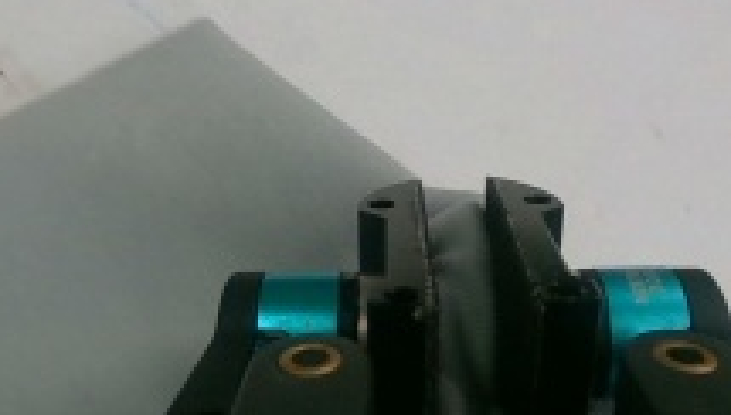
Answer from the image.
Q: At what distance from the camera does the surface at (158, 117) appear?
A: roughly 17.2 centimetres
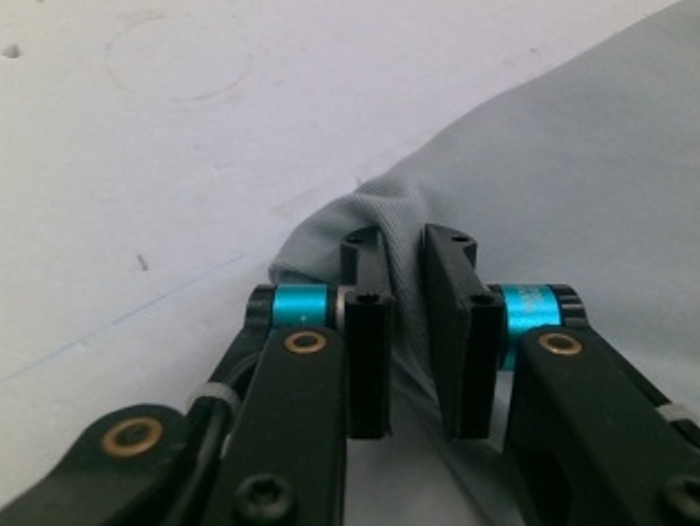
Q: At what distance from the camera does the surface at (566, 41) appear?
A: roughly 20.5 centimetres
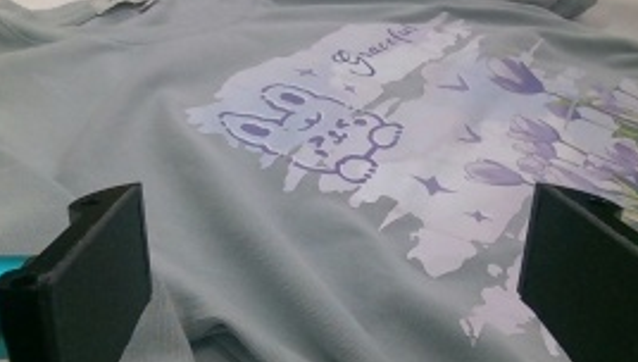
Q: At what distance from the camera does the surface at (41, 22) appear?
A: roughly 28.2 centimetres
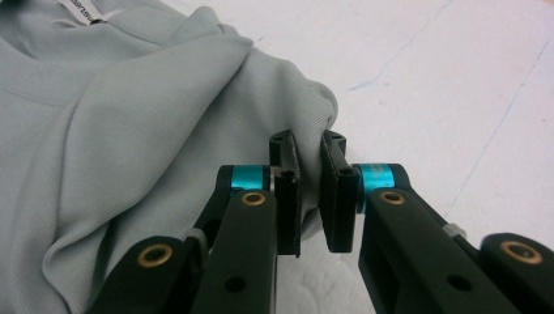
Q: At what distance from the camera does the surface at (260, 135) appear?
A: roughly 13.2 centimetres
